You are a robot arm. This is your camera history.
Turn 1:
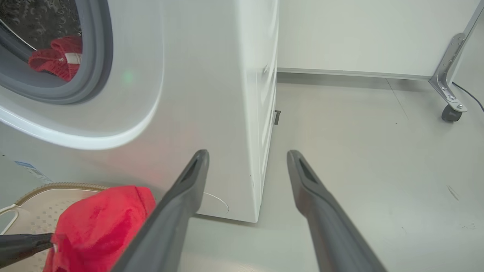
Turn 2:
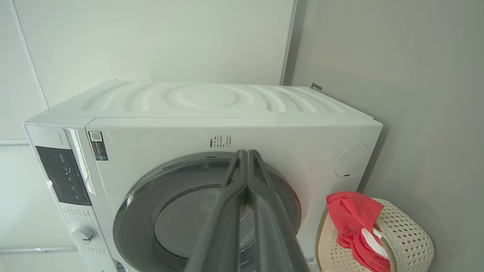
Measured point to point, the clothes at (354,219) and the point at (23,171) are 134 centimetres apart.
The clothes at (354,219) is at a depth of 40 centimetres.
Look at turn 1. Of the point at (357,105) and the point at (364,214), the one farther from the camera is the point at (357,105).
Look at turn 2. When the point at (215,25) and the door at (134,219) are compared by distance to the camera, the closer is the door at (134,219).
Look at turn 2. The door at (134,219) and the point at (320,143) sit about 44 centimetres from each other.
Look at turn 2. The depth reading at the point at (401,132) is 46 centimetres.
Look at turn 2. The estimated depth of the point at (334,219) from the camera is 47 centimetres.
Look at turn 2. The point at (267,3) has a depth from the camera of 79 centimetres.
